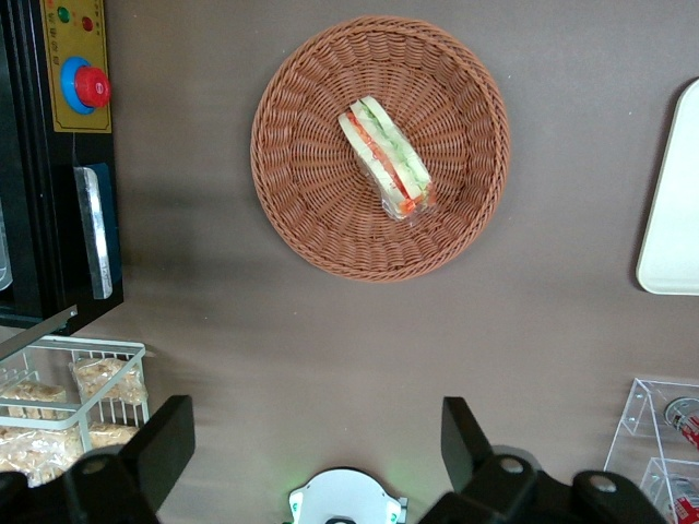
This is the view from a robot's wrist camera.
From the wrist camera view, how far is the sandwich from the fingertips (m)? 0.32 m
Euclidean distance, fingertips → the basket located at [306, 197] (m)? 0.41 m
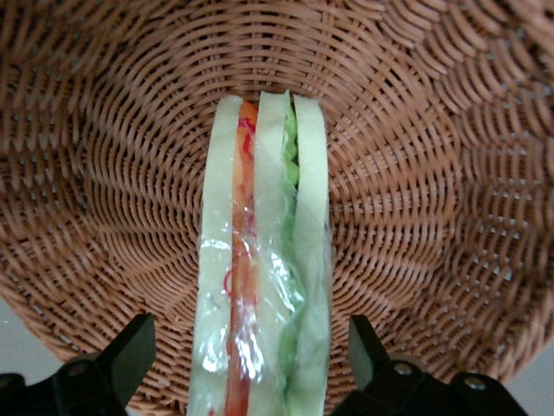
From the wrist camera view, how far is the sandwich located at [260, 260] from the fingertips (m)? 0.06 m
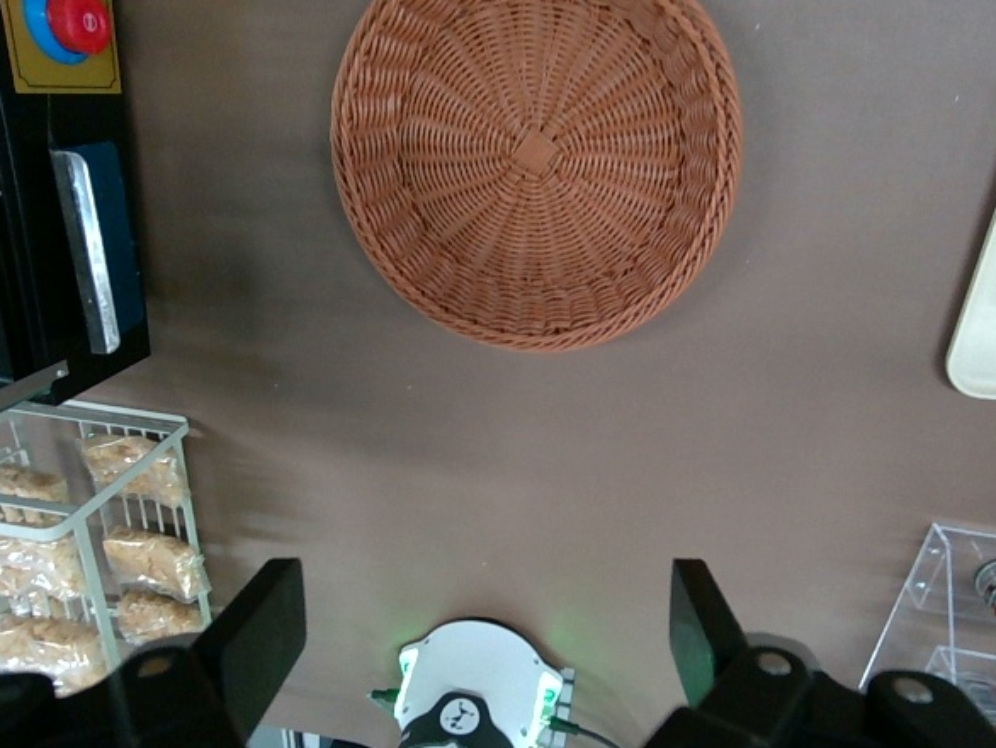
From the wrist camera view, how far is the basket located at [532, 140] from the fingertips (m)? 0.40 m
